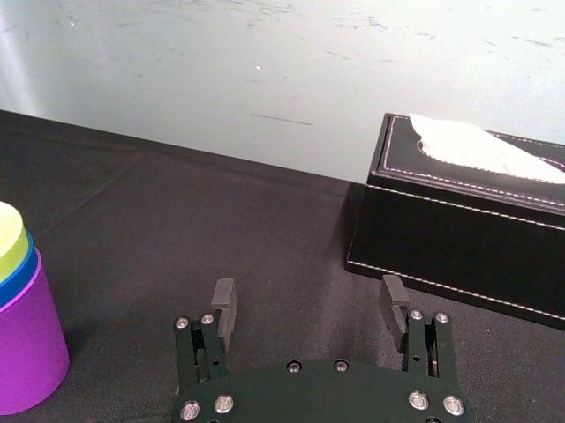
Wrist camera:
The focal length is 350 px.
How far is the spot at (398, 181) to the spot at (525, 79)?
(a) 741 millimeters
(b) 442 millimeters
b
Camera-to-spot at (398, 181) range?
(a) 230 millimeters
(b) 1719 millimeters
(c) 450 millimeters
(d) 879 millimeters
a
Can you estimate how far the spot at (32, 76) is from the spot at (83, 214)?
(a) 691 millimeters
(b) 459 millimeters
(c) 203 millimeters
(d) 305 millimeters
a
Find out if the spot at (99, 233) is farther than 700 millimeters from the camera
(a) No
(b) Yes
a
